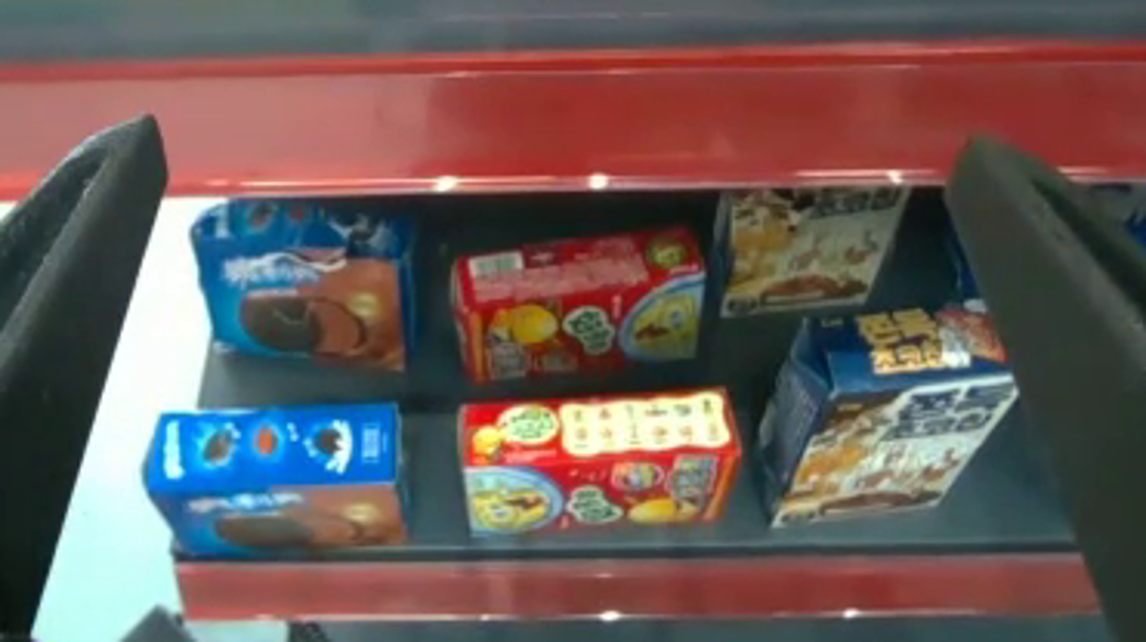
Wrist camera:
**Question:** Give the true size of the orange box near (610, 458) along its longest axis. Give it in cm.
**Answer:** 14cm

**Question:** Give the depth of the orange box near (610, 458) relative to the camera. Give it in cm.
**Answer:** 52cm

